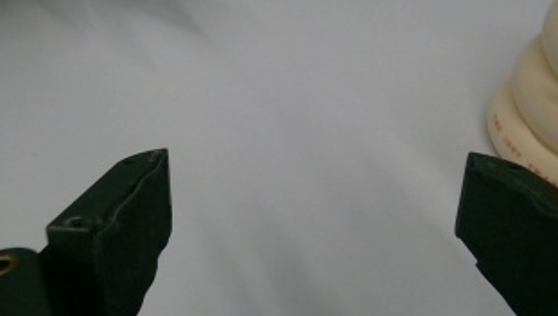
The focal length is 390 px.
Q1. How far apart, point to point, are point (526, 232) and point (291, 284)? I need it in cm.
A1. ~14.0 cm

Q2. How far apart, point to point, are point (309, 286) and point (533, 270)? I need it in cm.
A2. ~13.6 cm

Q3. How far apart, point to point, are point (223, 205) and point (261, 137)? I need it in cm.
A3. ~5.3 cm

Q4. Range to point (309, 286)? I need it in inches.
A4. About 7.8 in from the camera.

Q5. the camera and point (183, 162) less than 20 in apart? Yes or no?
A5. yes

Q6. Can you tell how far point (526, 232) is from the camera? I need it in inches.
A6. Point (526, 232) sits about 3.0 in away.

